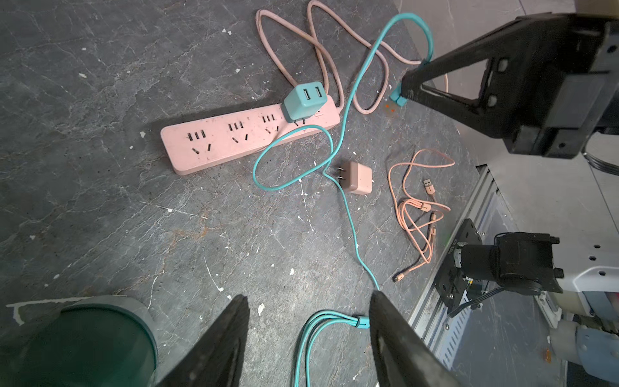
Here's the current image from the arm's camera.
The side offset from the fingertips to the teal charger works out to 0.2 centimeters to the left.
Laterally, the pink power strip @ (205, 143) lies away from the gripper tips by 10.7 centimeters to the left.
In the pointing direction, the distance still to close between the jaws and the teal charger is 19.7 centimeters.
